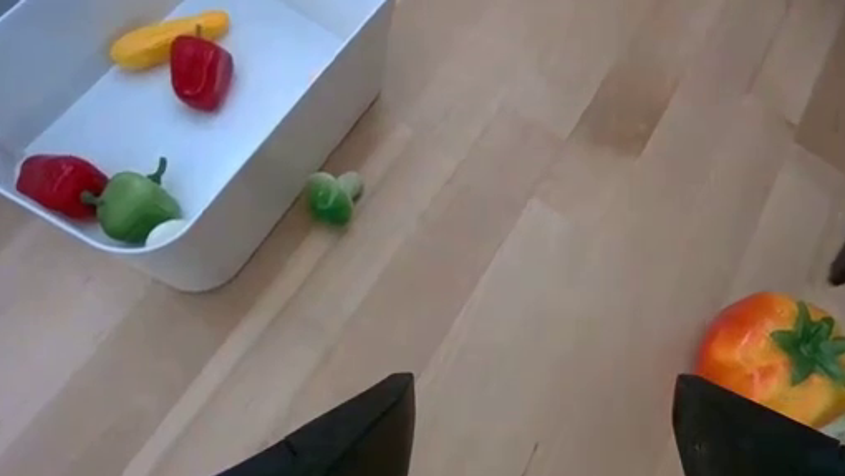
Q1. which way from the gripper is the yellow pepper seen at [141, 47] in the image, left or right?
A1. left

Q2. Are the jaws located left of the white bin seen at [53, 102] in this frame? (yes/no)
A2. no

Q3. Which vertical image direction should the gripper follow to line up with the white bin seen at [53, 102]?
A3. up

